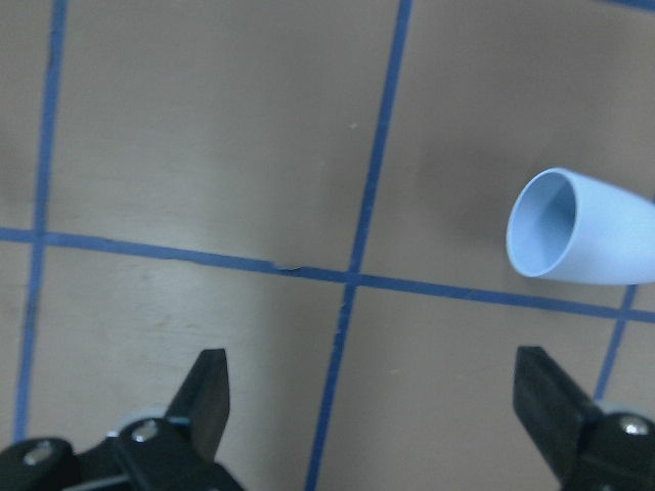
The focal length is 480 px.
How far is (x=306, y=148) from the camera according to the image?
0.359 metres

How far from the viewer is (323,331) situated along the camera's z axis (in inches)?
15.27

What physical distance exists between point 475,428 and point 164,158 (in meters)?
0.341

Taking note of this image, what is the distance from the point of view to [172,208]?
1.176 ft

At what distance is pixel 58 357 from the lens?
37.1 centimetres

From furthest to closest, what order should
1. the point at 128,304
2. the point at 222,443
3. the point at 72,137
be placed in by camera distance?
the point at 222,443
the point at 128,304
the point at 72,137

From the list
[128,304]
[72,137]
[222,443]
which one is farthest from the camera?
[222,443]

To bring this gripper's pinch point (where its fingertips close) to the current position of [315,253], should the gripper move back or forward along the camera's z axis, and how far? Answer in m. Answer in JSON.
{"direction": "forward", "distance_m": 0.216}

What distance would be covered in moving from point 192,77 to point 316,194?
0.402 ft

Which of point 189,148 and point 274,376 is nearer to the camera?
point 189,148

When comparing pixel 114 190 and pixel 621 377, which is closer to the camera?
pixel 114 190

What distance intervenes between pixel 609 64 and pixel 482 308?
0.701 ft

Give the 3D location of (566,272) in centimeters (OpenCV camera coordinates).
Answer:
(15.7, 2.0, 32.6)

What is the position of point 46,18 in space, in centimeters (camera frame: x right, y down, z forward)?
(-19.9, -15.5, 32.7)

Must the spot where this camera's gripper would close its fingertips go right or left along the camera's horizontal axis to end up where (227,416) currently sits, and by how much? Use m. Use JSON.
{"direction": "left", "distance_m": 0.044}

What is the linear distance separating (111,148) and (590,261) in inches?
13.53

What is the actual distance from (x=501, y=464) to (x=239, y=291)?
28.1 centimetres

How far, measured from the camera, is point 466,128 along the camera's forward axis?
0.368m

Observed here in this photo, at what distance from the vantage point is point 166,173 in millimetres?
353

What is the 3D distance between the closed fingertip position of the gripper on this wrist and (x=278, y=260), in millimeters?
223

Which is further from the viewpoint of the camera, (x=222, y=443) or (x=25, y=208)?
(x=222, y=443)

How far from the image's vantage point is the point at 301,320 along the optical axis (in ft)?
1.261

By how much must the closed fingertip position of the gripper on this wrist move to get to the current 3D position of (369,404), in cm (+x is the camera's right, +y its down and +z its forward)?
(1.7, 9.7, 24.5)

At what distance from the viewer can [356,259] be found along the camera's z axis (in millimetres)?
379

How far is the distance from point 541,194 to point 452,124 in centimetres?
8.7

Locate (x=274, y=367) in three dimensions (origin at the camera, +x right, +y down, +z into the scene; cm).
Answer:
(-5.0, 10.1, 39.0)

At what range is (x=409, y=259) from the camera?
0.383 meters
